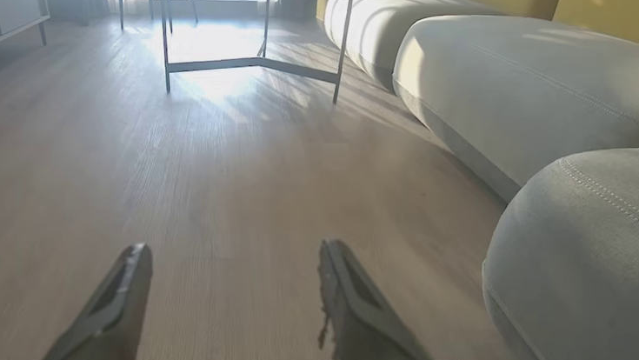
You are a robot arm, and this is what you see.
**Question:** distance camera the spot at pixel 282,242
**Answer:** Around 95.1 cm

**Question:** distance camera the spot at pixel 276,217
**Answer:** Around 102.9 cm

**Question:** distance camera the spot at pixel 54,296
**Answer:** Around 72.3 cm

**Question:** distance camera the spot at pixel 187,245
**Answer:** Around 90.2 cm

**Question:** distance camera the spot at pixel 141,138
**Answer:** Around 133.7 cm

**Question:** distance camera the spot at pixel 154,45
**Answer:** Around 241.2 cm

